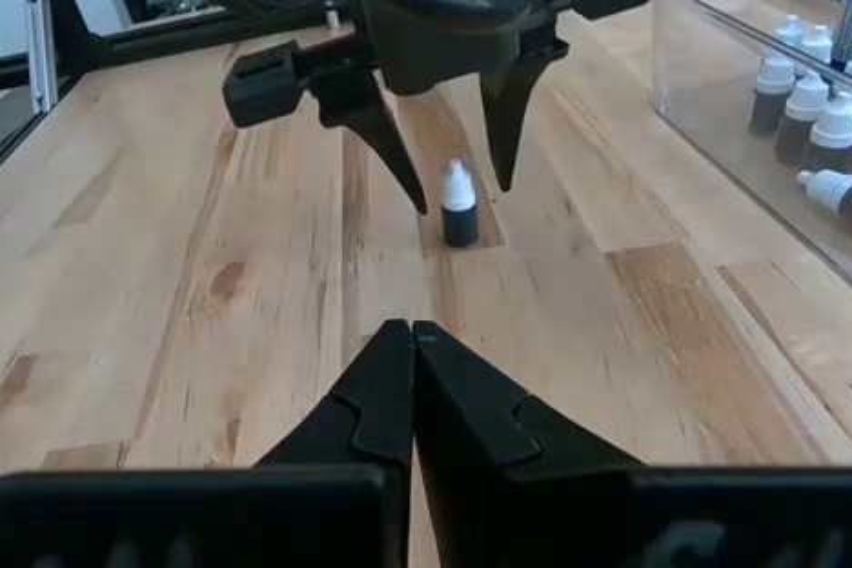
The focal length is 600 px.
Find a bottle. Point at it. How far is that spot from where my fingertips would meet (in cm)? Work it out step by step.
Where the fingertips would meet: at (406, 344), depth ≈ 10.9 cm
Bottle: at (836, 128), depth ≈ 28.3 cm
Forward = object depth - fingertip depth = 28.3 - 10.9 = 17.4 cm
Right of the fingertips ≈ 22.4 cm
Down from the fingertips ≈ -7.3 cm
Straight-line distance = sqrt(forward^2 + right^2 + down^2) = sqrt(17.4^2 + 22.4^2 + (-7.3)^2) = 29.3 cm
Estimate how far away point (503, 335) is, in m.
0.267
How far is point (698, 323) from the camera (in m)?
0.250
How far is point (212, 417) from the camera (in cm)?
26.1
